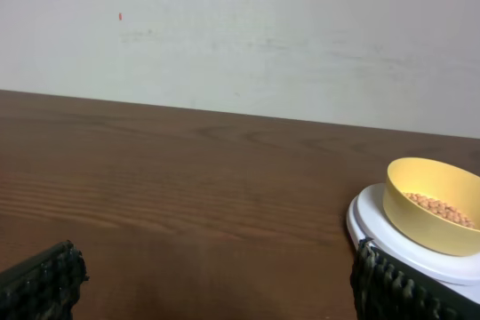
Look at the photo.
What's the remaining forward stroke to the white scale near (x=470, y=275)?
118 mm.

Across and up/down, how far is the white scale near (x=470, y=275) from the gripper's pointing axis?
Right by 228 mm / down by 136 mm.

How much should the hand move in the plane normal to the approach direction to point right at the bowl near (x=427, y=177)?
Right by 245 mm / down by 95 mm.

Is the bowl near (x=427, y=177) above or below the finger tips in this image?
Above.

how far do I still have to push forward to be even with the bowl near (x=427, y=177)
226 mm.

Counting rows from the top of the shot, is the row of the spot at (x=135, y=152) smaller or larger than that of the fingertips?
Smaller.

